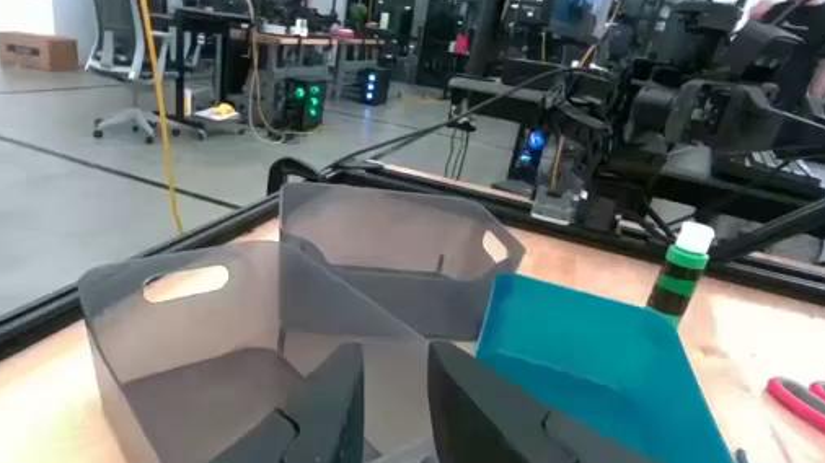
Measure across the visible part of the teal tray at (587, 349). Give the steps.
Physical span ≈ 15.7 cm
Opposite edges: (490, 301), (712, 415)
Apparent span = √((712 - 490)² + (415 - 301)²) = 250 px
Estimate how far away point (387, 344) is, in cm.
29.5
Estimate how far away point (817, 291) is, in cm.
61.4
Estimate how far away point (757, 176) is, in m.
0.857
